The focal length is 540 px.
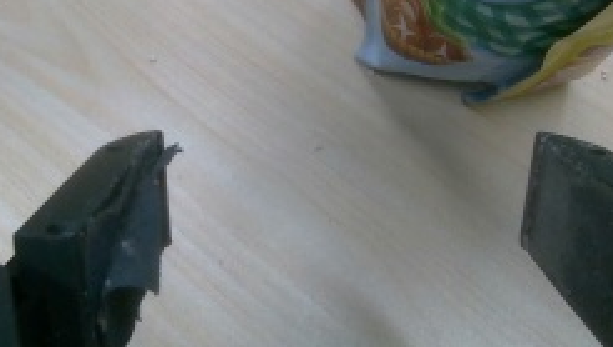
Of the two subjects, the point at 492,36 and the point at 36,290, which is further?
the point at 492,36

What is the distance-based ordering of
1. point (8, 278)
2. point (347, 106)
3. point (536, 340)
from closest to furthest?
point (8, 278) → point (536, 340) → point (347, 106)

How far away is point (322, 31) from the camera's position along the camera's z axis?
0.187 metres

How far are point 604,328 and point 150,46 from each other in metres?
0.151

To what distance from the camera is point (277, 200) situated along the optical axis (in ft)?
0.520

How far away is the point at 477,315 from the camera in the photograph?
0.150 meters

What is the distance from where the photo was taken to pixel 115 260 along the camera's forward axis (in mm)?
74

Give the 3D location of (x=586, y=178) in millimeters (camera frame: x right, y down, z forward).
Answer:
(43, 1, 84)

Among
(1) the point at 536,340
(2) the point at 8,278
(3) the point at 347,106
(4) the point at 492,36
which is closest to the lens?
(2) the point at 8,278

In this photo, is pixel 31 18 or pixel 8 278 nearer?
pixel 8 278

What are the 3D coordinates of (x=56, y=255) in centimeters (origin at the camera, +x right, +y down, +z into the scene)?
(-3.0, 1.0, 6.4)

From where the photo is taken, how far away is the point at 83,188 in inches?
2.94

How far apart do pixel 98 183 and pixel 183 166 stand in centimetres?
8.5

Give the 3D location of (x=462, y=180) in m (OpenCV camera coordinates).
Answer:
(0.048, 0.002, 0.167)

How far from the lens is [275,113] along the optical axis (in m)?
0.171

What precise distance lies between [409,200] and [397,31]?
0.050 meters

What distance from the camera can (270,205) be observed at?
0.516 feet

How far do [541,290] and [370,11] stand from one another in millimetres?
97

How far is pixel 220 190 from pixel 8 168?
62 millimetres

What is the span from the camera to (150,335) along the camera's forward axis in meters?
0.139

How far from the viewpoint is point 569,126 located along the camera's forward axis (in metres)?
0.178

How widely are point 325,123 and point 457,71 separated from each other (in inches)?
1.71

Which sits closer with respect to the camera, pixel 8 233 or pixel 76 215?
pixel 76 215
